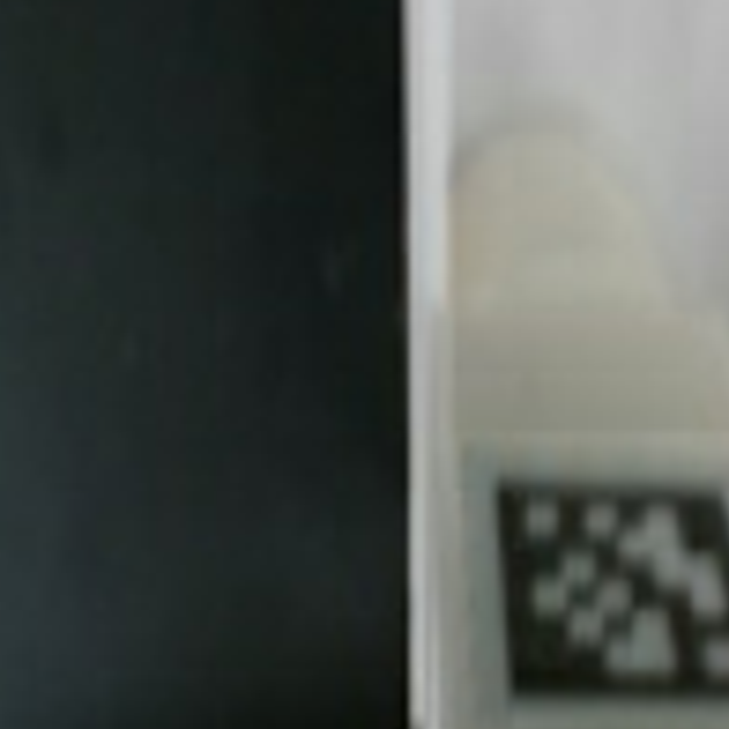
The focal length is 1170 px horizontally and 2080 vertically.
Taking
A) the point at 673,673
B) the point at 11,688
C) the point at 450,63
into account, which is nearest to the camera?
the point at 673,673

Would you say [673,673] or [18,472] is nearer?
[673,673]

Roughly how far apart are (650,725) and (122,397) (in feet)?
0.325

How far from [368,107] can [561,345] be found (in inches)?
1.82

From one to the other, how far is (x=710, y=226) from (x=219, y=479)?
6.9 cm

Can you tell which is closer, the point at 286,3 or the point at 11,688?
the point at 286,3

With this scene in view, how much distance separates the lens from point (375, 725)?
0.174 meters

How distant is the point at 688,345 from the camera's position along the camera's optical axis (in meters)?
0.112

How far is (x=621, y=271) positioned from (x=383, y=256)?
0.123 feet

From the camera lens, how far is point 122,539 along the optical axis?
0.167 metres

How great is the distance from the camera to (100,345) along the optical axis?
6.32 inches

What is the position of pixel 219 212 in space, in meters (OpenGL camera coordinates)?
(-0.019, 0.011, -0.155)

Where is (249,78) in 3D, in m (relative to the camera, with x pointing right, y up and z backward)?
(-0.014, 0.020, -0.151)

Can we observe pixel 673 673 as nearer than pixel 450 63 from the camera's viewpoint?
Yes

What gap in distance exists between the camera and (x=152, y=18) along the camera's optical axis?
0.491ft

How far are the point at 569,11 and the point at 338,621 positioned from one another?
0.194ft

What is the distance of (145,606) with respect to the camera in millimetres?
170

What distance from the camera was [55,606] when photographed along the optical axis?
17.0 cm

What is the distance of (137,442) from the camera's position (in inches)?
6.45

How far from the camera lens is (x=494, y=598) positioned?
0.089 meters

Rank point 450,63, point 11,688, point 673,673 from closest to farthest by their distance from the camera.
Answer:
point 673,673 → point 450,63 → point 11,688

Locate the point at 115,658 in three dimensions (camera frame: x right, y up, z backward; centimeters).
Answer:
(-3.6, -2.4, -17.2)
